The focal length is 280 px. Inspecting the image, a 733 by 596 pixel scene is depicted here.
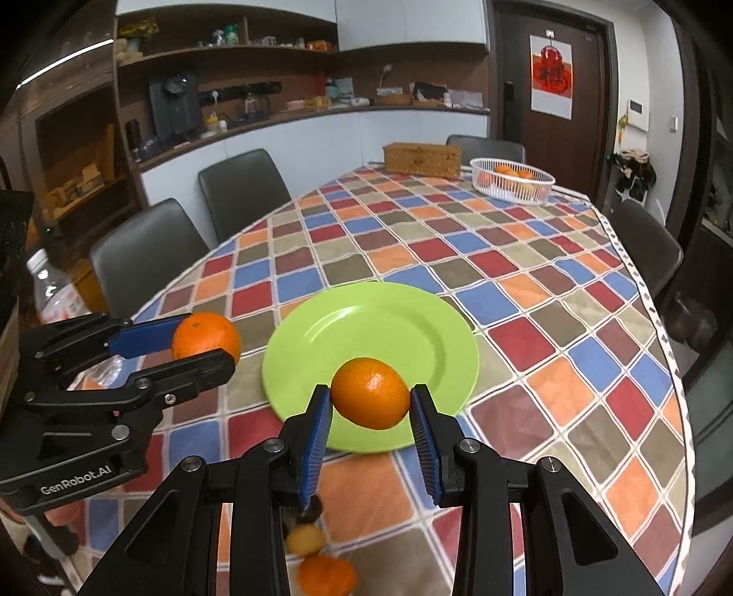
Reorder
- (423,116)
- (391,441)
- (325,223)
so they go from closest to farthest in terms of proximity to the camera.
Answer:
(391,441)
(325,223)
(423,116)

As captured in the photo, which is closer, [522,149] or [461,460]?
[461,460]

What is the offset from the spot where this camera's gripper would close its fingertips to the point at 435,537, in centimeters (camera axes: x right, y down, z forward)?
(4.7, 12.9, 3.0)

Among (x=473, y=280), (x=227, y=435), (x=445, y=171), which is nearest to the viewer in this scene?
(x=227, y=435)

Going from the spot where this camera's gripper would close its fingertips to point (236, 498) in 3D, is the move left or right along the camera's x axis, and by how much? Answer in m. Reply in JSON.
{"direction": "left", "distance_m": 0.034}

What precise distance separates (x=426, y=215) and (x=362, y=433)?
1.608ft

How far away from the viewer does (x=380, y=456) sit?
0.216m

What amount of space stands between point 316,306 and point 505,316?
23.7 centimetres

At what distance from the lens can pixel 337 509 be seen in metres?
0.182

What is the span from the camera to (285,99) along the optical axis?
1.477m

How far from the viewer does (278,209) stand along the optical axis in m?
0.680

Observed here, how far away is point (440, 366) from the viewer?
0.886 ft

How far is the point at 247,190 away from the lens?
3.209ft

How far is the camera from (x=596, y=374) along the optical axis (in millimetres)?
247

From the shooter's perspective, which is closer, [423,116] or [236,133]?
[236,133]

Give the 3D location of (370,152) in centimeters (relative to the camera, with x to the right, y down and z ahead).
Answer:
(-0.3, -119.4, 182.4)

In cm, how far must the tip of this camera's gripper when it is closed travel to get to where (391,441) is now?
10.2

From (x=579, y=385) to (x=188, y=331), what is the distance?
13.80 inches

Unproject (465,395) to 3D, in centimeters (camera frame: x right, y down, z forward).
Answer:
(8.3, 7.0, 23.2)

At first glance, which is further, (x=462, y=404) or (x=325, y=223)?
(x=325, y=223)

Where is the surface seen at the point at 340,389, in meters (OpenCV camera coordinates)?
(-0.013, 0.031, 0.117)

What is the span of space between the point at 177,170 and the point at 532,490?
1169 mm

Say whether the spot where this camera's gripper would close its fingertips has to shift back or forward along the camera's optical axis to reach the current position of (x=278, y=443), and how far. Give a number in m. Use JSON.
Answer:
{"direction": "back", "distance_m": 0.053}

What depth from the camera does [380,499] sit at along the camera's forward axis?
0.616 feet

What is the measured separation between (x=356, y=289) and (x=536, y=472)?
0.312 metres

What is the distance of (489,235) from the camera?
49.6cm

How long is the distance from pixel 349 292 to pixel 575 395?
295mm
